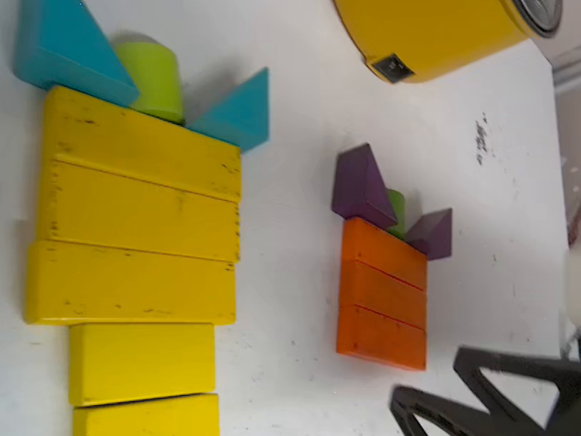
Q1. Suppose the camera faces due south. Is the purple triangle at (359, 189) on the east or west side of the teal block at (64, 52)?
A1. west

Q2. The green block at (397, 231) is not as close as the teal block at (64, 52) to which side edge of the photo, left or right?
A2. left

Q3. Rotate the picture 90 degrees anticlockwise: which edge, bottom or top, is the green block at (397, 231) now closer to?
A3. top

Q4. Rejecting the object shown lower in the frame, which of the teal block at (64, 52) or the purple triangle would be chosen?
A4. the teal block

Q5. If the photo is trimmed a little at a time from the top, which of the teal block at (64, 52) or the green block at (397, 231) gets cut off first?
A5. the teal block

